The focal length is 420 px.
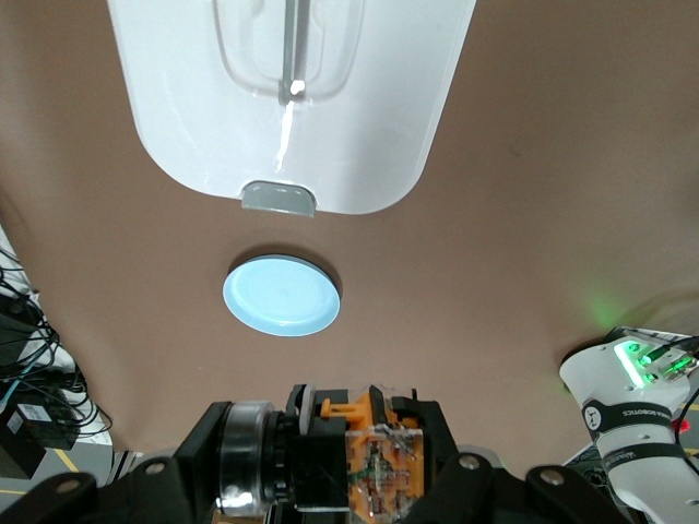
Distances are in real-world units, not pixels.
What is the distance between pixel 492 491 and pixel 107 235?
66.2 cm

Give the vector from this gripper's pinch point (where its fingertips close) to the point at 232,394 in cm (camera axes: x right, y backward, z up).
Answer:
(-25.6, -77.5, -23.2)

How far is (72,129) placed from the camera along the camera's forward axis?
1.655 feet

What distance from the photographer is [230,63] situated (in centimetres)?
30.3

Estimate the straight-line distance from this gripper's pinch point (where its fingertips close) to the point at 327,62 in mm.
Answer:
244

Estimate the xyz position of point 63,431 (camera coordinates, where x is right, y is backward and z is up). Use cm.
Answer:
(-72.2, -104.9, -42.2)

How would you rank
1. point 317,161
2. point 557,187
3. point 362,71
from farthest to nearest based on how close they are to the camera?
1. point 557,187
2. point 317,161
3. point 362,71

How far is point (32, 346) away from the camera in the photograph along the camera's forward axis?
0.830 meters

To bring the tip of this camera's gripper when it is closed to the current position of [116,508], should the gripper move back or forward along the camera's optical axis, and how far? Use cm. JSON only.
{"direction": "back", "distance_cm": 6.1}

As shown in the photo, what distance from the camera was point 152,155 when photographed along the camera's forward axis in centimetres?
36.0

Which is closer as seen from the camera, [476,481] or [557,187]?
[476,481]

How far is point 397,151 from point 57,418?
3.612 feet

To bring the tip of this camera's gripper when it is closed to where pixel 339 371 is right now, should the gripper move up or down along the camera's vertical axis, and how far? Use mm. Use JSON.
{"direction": "down", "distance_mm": 160}

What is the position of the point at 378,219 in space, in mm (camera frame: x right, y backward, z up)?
(37, -589, 61)

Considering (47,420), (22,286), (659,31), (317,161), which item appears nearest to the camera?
(317,161)

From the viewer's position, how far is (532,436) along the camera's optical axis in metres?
1.046

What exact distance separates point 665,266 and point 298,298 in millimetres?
570

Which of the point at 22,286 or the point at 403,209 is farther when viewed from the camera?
the point at 22,286

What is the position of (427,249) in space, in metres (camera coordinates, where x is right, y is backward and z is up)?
(0.112, -0.624, 0.021)

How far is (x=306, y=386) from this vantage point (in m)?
0.151

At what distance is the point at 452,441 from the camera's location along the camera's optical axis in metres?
0.125

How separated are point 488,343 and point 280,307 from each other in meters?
0.386

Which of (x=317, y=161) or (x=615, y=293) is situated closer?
(x=317, y=161)

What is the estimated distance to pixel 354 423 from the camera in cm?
13.6

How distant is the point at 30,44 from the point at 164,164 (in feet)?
0.780

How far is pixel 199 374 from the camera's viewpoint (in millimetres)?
887

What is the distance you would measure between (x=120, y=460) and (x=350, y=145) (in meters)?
1.285
